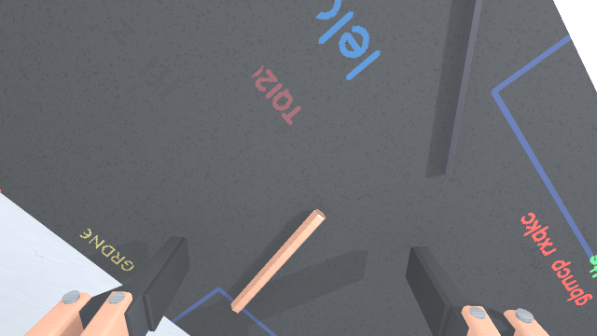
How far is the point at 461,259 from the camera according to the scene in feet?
0.495

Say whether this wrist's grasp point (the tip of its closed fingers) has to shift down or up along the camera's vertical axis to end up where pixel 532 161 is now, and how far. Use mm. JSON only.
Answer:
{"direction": "up", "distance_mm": 44}

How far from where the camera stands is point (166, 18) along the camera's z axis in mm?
112

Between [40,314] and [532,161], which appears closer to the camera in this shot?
[532,161]

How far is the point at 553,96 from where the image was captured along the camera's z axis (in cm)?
12.1

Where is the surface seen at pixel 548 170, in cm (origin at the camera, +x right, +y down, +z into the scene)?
(11.3, 0.1, 13.3)

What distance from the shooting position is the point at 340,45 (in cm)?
11.5

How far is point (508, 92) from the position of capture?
0.396ft

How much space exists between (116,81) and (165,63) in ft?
0.074

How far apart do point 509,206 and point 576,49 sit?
7.0 cm

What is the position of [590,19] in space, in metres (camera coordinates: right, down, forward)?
(0.112, -0.057, 0.112)

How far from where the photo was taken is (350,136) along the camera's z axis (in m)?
0.128

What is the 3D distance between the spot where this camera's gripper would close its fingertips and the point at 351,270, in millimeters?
35

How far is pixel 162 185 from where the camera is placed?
5.41 inches

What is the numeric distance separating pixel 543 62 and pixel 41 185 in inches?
8.85

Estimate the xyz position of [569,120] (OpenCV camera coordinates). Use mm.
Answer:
(115, -20, 125)

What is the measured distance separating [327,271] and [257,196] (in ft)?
0.183

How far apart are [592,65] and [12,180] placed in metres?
0.258

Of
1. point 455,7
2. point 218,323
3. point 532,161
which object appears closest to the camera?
point 455,7

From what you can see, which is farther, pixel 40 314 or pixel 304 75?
pixel 40 314

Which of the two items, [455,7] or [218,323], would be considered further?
[218,323]

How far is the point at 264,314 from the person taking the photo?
166mm

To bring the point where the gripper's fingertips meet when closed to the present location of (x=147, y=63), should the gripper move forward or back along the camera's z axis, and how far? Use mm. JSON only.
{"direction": "back", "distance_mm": 19}

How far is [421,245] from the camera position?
0.148m

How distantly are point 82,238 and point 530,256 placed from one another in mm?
228

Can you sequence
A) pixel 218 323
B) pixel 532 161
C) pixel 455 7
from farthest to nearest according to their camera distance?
pixel 218 323 → pixel 532 161 → pixel 455 7

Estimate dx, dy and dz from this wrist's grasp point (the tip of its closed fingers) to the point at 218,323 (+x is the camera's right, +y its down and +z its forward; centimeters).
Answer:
(-4.6, 4.8, 3.2)
